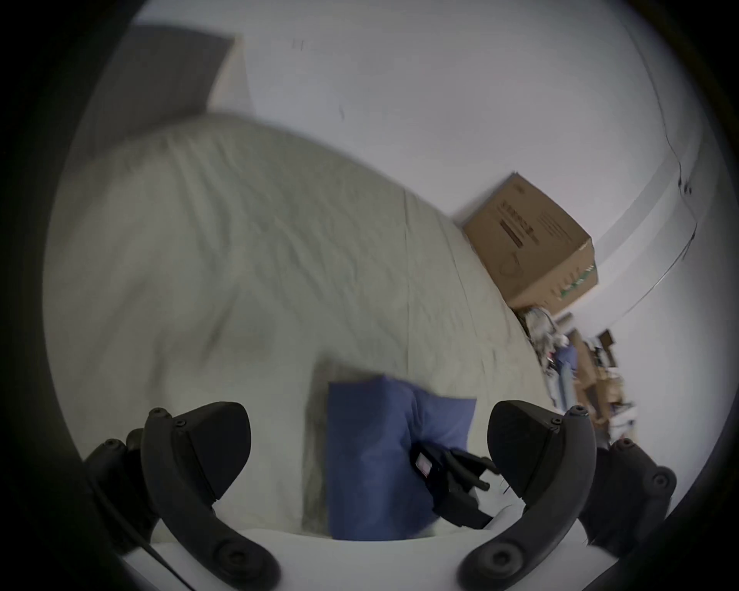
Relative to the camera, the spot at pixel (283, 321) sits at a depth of 221 millimetres.
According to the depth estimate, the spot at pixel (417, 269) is 464 millimetres from the camera.
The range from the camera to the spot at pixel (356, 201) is 503 millimetres.
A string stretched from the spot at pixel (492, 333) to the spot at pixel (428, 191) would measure 852 millimetres.
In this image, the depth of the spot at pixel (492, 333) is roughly 524 millimetres.
